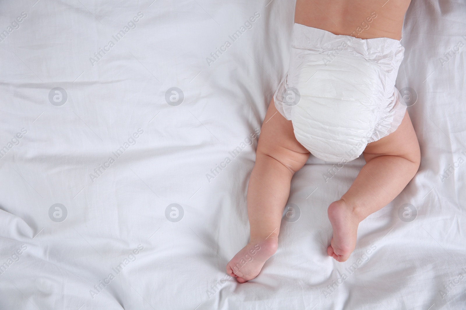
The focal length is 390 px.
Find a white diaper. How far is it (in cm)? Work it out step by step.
Pixel: (340, 91)
Edge pixels: (339, 162), (341, 35)
Span in the image = sqrt((341 - 339)^2 + (162 - 35)^2) = 127 px
True span ≈ 20.0 cm
Distance from the camera = focal length * true span / span in the image = 390 * 20.0 / 127 = 61.4 cm
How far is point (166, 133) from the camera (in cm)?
68.8
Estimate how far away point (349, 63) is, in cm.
60.0
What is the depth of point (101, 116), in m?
0.676
